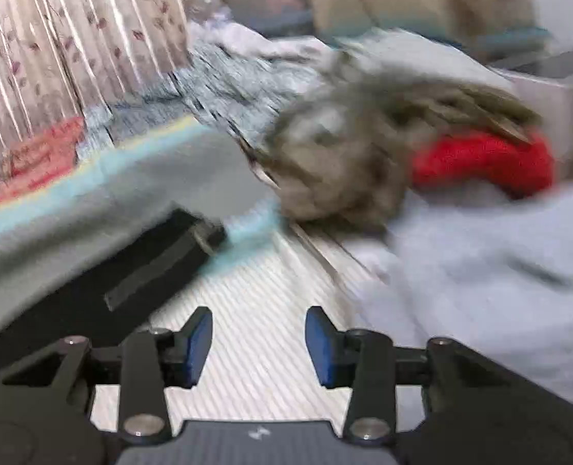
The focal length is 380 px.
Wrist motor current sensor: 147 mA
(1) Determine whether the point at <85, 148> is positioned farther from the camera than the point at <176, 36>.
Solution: No.
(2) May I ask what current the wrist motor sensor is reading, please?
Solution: 147 mA
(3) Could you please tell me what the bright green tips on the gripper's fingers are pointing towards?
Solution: The fingertips are blue, not green; they point towards the fabric.
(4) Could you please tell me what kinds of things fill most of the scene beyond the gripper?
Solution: Piles of clothes or fabric
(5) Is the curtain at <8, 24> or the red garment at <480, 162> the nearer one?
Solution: The red garment.
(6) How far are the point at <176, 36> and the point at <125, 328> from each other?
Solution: 43.3 inches.
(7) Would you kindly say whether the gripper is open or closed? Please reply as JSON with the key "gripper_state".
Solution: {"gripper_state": "open"}
